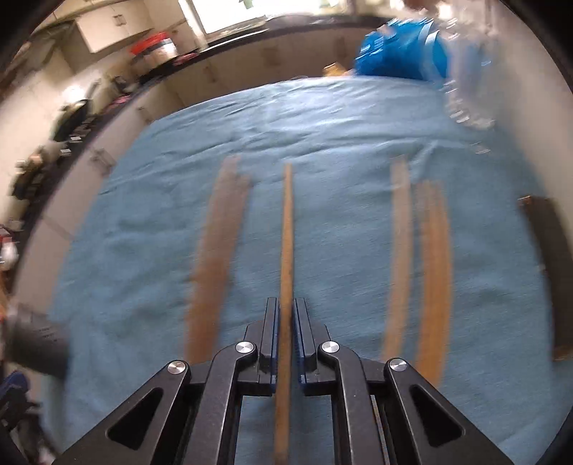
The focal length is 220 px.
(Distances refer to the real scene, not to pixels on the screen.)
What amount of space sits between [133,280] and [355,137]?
0.849ft

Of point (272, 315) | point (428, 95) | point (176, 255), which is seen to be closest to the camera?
point (272, 315)

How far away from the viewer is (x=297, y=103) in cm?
25.8

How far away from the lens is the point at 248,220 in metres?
0.171

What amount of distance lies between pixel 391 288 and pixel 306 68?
132.2cm

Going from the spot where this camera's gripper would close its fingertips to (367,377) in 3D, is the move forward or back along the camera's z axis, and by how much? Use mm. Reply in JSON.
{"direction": "back", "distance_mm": 63}

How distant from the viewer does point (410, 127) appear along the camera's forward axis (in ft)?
0.616

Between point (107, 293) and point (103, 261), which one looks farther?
point (103, 261)

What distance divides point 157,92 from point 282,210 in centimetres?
147.8

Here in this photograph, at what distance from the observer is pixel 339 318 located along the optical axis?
0.120 metres

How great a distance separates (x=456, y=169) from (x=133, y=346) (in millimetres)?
327

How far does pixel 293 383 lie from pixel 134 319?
0.142m

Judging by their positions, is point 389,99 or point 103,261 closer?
point 103,261

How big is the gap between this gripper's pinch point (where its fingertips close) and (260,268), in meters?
0.033

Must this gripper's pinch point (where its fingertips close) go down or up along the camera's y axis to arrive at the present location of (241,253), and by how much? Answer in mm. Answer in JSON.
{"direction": "up", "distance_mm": 31}

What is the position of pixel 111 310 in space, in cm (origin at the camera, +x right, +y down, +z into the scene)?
(-16.8, 6.3, 16.1)

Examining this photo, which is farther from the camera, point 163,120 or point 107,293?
point 163,120

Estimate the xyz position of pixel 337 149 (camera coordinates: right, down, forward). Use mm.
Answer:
(52, -93, 190)

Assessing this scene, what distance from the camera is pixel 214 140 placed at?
254mm

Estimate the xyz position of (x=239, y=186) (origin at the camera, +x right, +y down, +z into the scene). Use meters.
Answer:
(-0.039, -0.055, 0.193)

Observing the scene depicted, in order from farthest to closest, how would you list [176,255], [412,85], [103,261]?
1. [412,85]
2. [103,261]
3. [176,255]

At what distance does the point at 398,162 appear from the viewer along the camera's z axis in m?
0.166

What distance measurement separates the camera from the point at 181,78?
1014mm

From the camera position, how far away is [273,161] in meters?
0.201

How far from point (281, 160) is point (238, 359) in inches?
6.99

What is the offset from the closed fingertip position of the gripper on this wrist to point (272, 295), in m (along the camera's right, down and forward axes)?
(-0.007, -0.006, 0.007)

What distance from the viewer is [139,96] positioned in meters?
0.846
